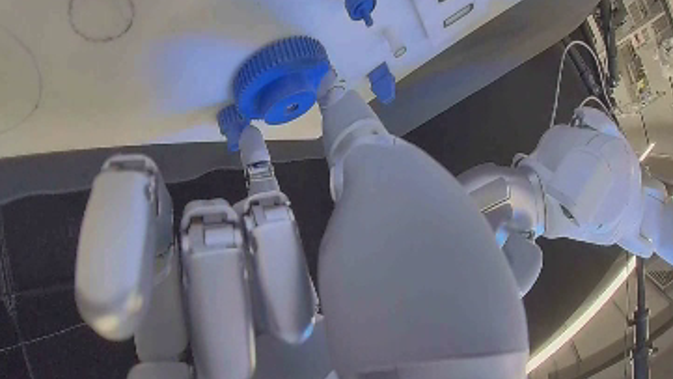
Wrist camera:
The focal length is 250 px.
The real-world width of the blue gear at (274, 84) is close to 56 mm.
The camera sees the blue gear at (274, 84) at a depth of 132 mm.
